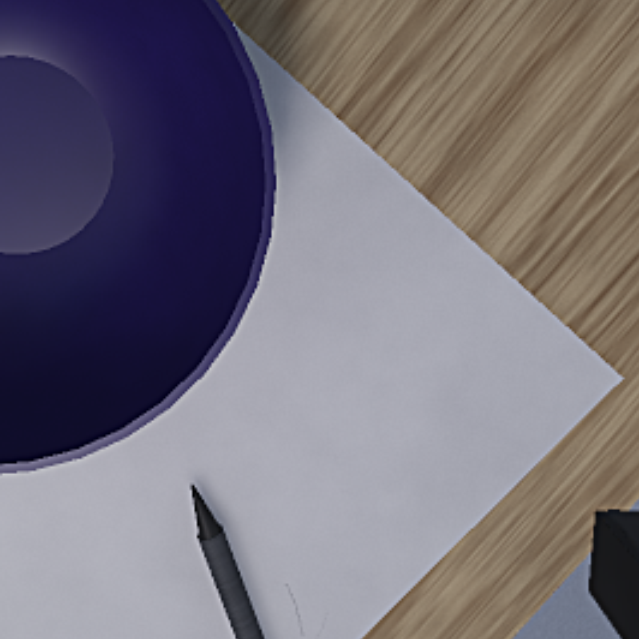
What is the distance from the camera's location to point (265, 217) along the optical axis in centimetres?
26.6

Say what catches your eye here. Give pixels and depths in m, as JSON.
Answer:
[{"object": "pen", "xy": [243, 618], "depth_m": 0.371}]

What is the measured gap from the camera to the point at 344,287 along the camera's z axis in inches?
13.72

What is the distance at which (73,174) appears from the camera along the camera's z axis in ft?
1.051

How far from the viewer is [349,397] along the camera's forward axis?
1.184 ft

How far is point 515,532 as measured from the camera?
1.263 feet
